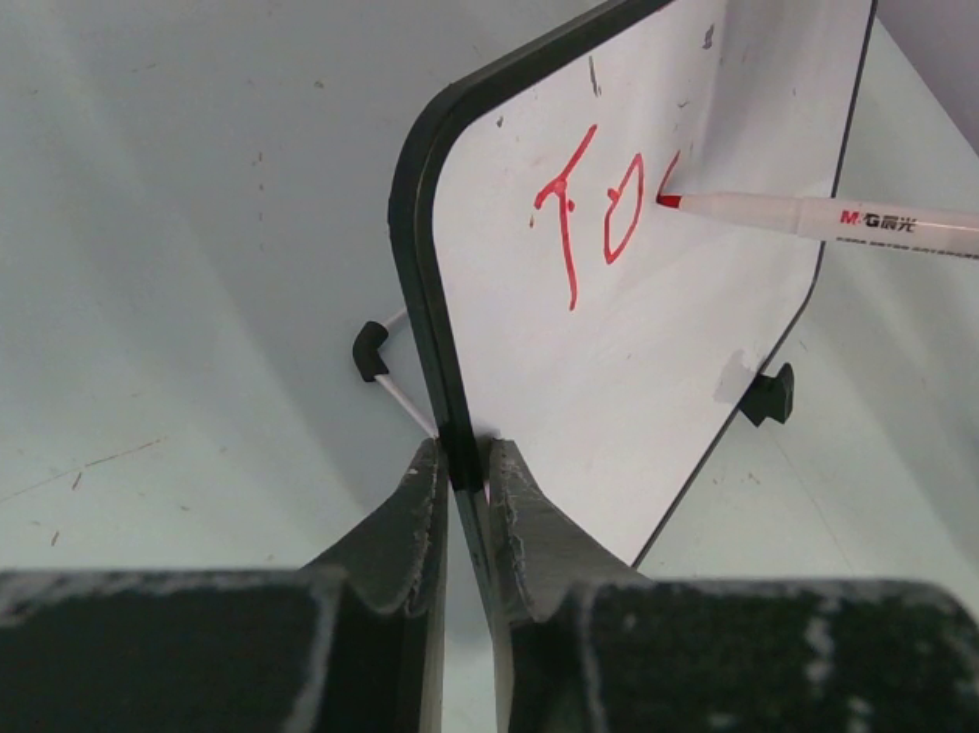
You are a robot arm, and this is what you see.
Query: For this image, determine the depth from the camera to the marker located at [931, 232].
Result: The distance between the lens and the marker located at [931, 232] is 14.9cm.
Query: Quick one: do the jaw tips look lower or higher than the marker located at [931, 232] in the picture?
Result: The jaw tips are lower in the picture.
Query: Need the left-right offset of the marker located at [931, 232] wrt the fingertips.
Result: The lateral move that lines the hand up with the marker located at [931, 232] is 10.3cm right.
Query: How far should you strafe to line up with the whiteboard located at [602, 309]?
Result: For the fingers to line up with the whiteboard located at [602, 309], the hand should shift 3.3cm right.
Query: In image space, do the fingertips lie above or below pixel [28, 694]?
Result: The fingertips appear above pixel [28, 694] in the picture.
